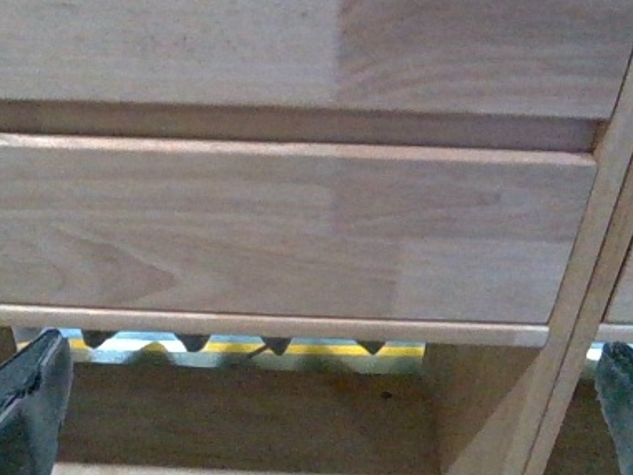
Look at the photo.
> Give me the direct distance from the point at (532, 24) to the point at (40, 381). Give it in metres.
0.349 meters.
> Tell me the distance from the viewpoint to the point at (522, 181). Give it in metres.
0.426 meters.
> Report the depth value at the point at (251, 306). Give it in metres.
0.480 meters.
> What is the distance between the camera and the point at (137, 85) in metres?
0.383 meters.
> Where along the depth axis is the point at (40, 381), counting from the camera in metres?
0.086 meters.
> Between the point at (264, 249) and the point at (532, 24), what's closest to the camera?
The point at (532, 24).
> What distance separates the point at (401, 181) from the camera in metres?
0.423 meters.
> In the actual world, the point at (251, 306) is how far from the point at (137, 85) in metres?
0.179 meters.
